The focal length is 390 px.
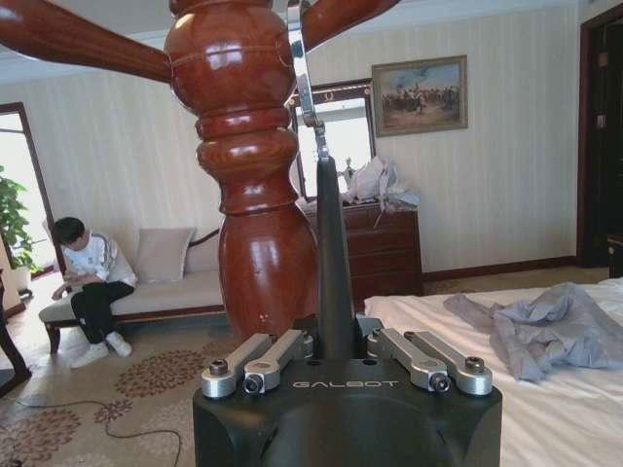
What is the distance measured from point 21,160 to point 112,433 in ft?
9.636

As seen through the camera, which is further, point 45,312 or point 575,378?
point 45,312

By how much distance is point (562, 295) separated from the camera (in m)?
1.338

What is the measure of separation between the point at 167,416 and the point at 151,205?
6.803 ft

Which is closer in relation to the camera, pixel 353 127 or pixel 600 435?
pixel 600 435

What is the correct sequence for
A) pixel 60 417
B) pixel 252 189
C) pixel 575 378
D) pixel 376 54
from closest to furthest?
1. pixel 252 189
2. pixel 575 378
3. pixel 60 417
4. pixel 376 54

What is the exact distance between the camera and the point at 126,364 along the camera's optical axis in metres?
2.745

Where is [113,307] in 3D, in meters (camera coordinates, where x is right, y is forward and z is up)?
(-1.556, 2.961, -0.537)

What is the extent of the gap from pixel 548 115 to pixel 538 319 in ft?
9.394

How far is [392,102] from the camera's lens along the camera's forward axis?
3342mm

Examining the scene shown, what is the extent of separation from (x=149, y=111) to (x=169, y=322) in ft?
6.194

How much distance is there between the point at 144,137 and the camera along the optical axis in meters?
3.431

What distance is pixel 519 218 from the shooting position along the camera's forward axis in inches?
139.68

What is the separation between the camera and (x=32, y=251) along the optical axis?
15.507ft

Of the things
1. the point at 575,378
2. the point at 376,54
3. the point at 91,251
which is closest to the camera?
the point at 575,378

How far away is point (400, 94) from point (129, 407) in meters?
3.094

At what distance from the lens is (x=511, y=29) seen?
126.63 inches

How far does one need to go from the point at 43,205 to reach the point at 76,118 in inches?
34.95

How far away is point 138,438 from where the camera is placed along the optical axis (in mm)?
1953

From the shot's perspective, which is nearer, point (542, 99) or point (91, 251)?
point (91, 251)

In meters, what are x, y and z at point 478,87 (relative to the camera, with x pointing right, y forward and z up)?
(1.428, 3.315, 1.320)

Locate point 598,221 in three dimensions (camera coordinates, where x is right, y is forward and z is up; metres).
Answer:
(2.513, 3.370, 0.155)

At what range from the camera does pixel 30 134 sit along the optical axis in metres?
3.436
